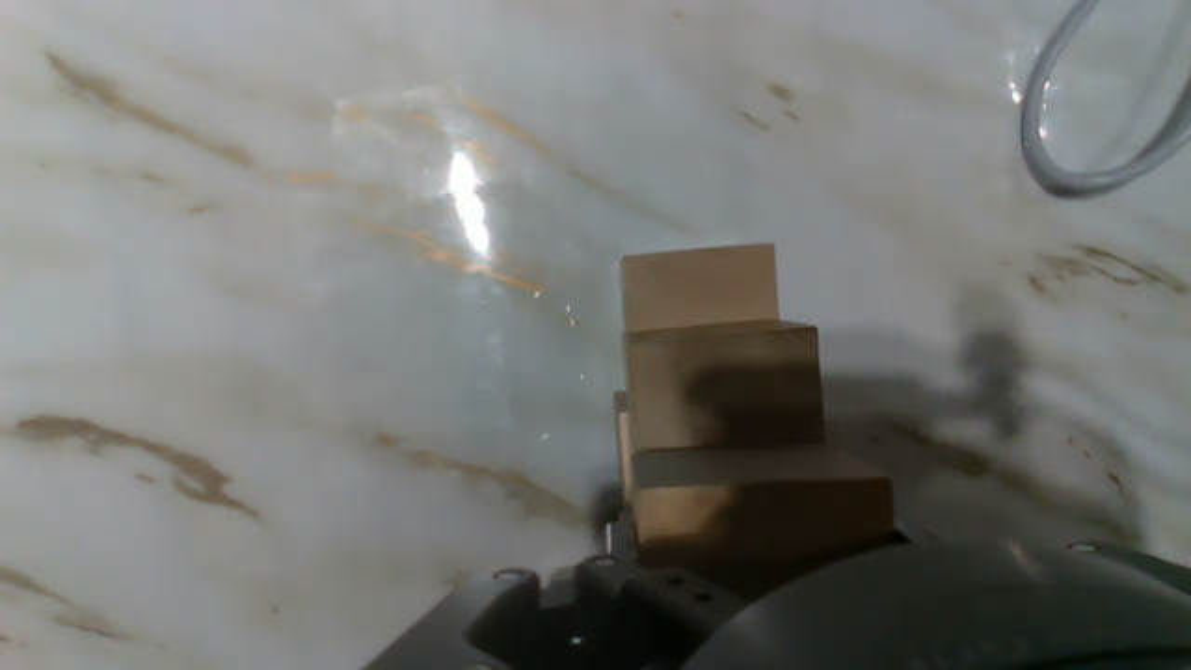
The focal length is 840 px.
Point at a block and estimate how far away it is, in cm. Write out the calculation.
Location: (700, 287)
Opposite edges: (621, 295), (777, 280)
Size in pixels = sqrt((777 - 621)^2 + (295 - 280)^2) = 157 px
Physical size: about 5.8 cm
Distance from the camera = focal length * physical size / size in pixels = 840 * 5.8 / 157 = 31.0 cm
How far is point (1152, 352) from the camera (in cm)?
38.4
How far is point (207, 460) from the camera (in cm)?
36.8
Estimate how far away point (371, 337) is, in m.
0.37
